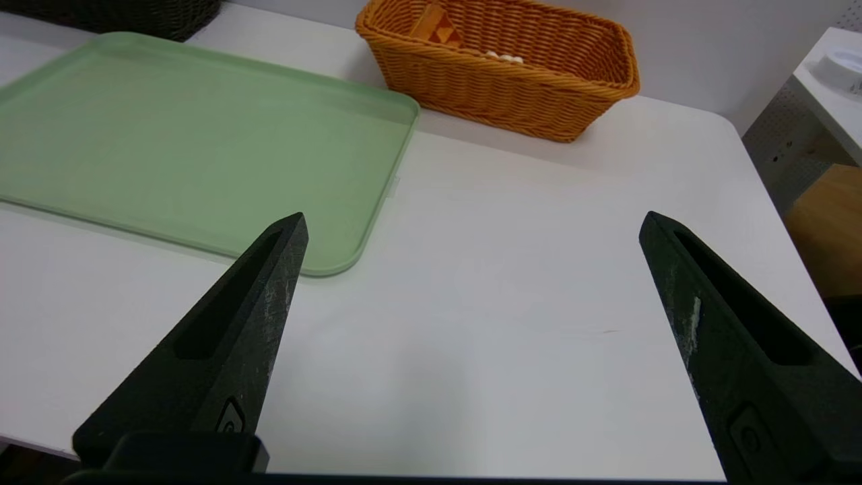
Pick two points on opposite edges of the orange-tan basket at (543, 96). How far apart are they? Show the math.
True size ≈ 27.8 cm
Edge pixels: (356, 25), (636, 93)
Size in pixels = sqrt((636 - 356)^2 + (93 - 25)^2) = 288 px
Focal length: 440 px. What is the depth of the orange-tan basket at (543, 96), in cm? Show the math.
Depth = focal length * true size / size in pixels = 440 * 27.8 / 288 = 42.5 cm
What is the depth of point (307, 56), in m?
0.54
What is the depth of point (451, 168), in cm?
43.5
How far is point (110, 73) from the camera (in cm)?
46.2
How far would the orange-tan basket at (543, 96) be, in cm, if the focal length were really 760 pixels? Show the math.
Depth = focal length * true size / size in pixels = 760 * 27.8 / 288 = 73.4 cm
